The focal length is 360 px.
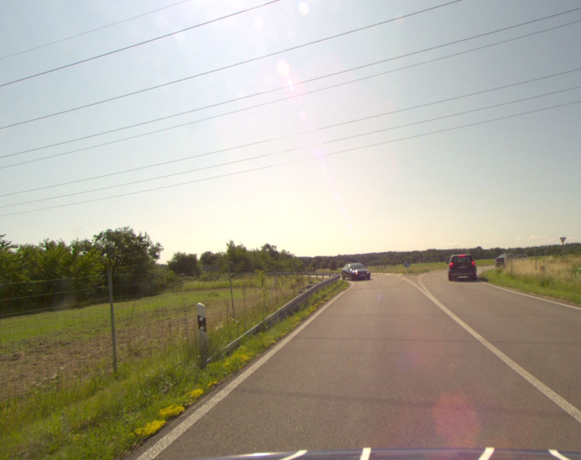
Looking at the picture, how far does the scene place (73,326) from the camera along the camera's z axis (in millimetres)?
21523

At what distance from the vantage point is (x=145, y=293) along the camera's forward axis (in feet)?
137

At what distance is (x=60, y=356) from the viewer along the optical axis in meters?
14.2

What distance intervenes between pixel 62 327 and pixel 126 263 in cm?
2595

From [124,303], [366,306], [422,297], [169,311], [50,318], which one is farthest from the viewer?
[124,303]

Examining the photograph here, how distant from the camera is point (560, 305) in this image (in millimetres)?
10038

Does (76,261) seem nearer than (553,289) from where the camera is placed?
No

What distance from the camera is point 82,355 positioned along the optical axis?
13.9 m

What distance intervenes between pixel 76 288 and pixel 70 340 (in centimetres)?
2013

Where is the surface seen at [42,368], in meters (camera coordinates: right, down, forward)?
(-7.38, 4.35, 12.80)

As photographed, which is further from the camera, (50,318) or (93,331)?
(50,318)

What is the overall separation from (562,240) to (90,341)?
45.0 metres

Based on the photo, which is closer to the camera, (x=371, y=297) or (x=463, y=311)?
(x=463, y=311)

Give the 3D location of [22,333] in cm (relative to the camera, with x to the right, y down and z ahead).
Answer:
(-1272, 526, 2080)

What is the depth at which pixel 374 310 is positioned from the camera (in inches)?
464

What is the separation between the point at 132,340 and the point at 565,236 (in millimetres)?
44156

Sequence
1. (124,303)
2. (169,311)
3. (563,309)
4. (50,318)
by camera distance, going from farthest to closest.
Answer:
(124,303) > (50,318) > (169,311) > (563,309)

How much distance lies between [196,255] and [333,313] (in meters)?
74.6

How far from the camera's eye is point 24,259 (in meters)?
34.3

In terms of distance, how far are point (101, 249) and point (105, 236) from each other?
6.88ft

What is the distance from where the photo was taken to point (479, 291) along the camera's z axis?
15.3 metres

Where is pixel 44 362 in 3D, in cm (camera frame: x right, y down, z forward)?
(-779, 443, 1362)

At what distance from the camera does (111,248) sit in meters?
41.9
